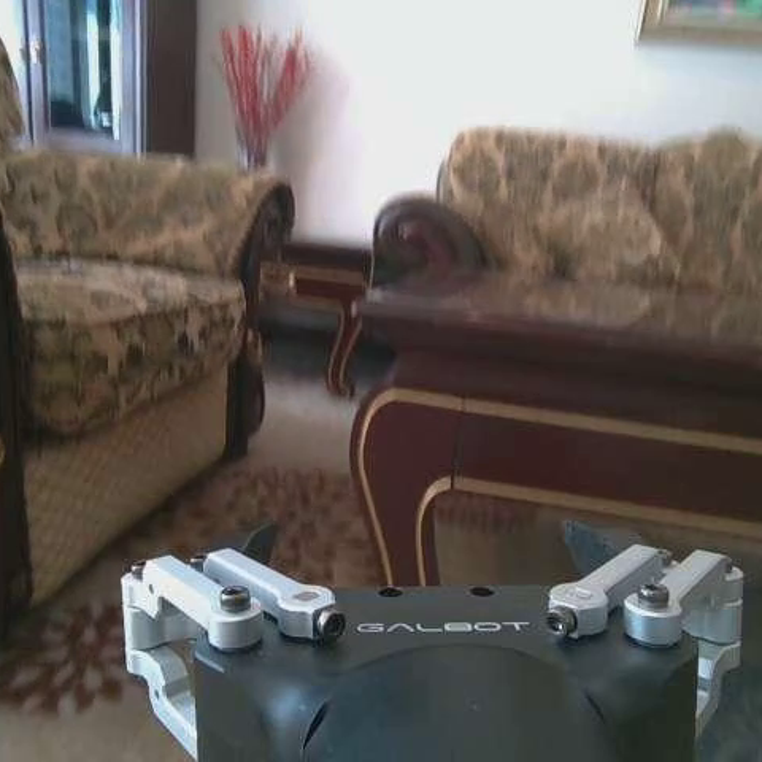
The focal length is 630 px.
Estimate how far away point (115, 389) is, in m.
0.854
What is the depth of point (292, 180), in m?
2.718
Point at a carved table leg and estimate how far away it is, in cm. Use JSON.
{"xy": [407, 429], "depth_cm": 70.8}
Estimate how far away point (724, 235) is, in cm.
221.3
